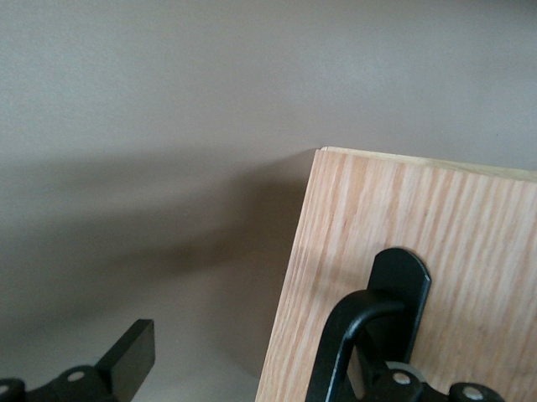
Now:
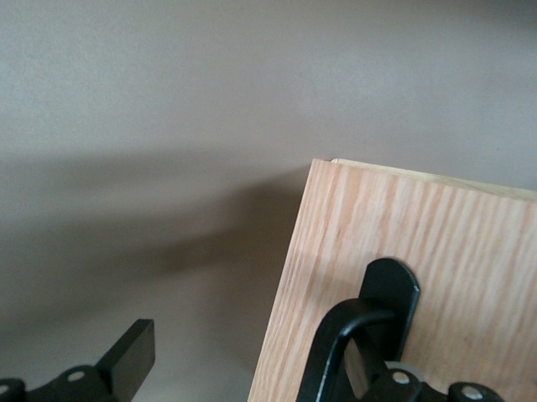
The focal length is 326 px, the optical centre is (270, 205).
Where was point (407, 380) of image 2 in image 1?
on the gripper
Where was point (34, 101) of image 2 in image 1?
[0, 91]
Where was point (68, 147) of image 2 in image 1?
[40, 140]
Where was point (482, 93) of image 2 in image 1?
[480, 76]
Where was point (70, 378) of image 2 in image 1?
on the gripper
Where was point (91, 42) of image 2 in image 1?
[59, 27]
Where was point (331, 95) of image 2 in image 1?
[320, 81]
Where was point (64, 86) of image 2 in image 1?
[32, 75]
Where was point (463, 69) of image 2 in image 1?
[460, 52]
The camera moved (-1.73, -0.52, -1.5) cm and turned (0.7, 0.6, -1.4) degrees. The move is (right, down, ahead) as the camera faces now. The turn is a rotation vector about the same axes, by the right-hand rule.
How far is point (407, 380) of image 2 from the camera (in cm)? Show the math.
Match in image 1: it moves with the camera, so can't triangulate
Depth ≈ 9.9 cm
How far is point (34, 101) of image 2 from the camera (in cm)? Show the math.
Match in image 1: (0, 91)
Lens distortion: small
Corrected for the turn = (0, 91) rotated by (-0.7, -0.6, 1.4) degrees = (-2, 88)
Disparity in x = -2 - 34 = -36 px
Pixels from centre = -2 - 270 = -272 px
Depth = (focal length × move right - pixels from centre × move ahead) / disparity = (326 × (-1.73) - (-272) × (-1.5)) / (-36) = (-563.98 - 408) / (-36) = -971.98 / (-36) = 27.0 cm
